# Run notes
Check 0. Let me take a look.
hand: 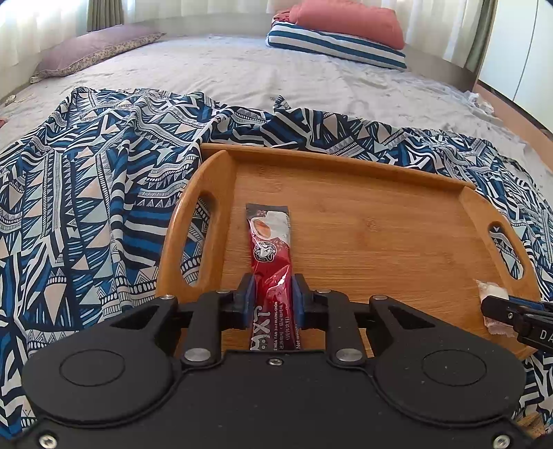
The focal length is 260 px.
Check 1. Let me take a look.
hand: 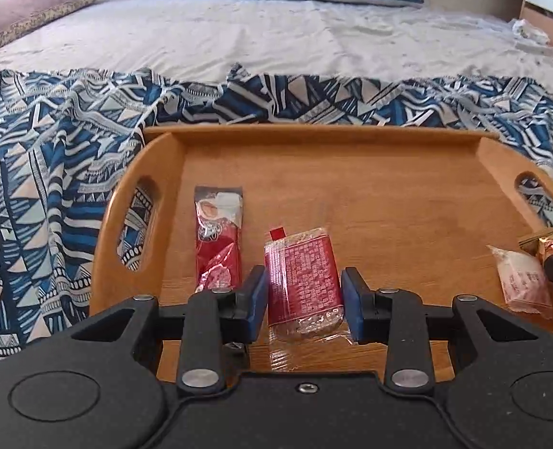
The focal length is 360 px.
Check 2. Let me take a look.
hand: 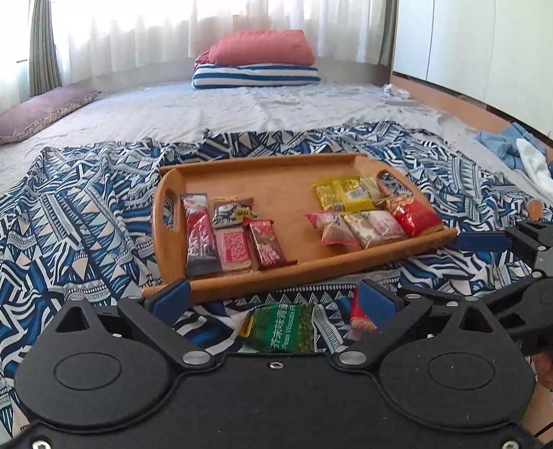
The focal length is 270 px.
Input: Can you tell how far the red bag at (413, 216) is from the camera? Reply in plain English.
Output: From where the picture was taken, the red bag at (413, 216) is about 300 mm away.
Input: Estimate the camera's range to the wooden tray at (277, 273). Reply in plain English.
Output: From the lens, the wooden tray at (277, 273) is about 239 mm away.
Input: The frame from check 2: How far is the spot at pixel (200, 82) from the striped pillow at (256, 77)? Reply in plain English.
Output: The distance from the spot at pixel (200, 82) to the striped pillow at (256, 77) is 272 mm.
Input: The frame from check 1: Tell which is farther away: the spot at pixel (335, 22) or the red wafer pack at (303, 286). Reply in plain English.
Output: Between the spot at pixel (335, 22) and the red wafer pack at (303, 286), the greater distance from the camera belongs to the spot at pixel (335, 22).
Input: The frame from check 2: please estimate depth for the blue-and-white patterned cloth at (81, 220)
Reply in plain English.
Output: From the lens, the blue-and-white patterned cloth at (81, 220) is about 301 mm away.
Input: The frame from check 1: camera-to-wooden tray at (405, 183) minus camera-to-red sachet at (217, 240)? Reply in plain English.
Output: The depth offset of the wooden tray at (405, 183) relative to the red sachet at (217, 240) is 68 mm.
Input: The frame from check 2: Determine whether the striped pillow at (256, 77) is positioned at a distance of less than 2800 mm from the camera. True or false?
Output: true
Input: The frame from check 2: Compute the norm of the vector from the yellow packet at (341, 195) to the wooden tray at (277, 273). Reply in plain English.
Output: Taking depth into account, the yellow packet at (341, 195) and the wooden tray at (277, 273) are 171 mm apart.
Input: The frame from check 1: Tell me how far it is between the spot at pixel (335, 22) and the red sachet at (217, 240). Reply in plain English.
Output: The real-world distance between the spot at pixel (335, 22) and the red sachet at (217, 240) is approximately 729 mm.
